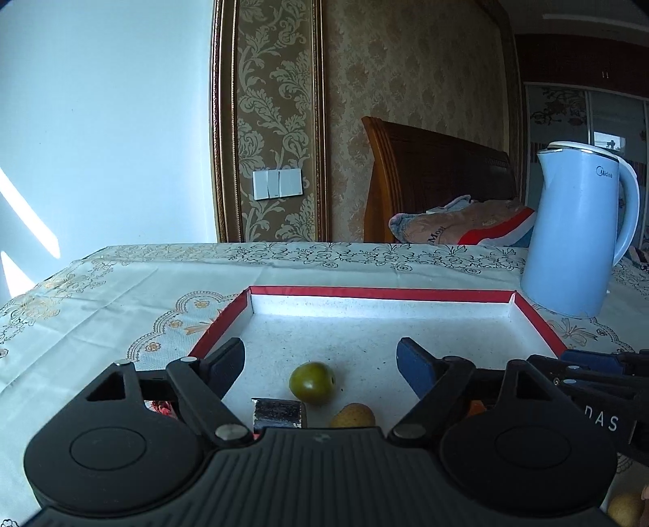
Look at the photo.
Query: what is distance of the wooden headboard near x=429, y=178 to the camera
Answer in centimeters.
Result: Approximately 132.9 centimeters
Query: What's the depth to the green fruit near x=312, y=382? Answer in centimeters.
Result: Approximately 20.7 centimeters
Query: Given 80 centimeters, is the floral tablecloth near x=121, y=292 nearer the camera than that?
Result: Yep
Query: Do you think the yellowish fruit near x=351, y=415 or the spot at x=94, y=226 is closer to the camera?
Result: The yellowish fruit near x=351, y=415
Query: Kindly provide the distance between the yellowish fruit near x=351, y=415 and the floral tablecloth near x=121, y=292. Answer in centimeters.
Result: Approximately 40.9 centimeters
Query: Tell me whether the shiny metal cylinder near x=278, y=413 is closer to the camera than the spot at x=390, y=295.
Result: Yep
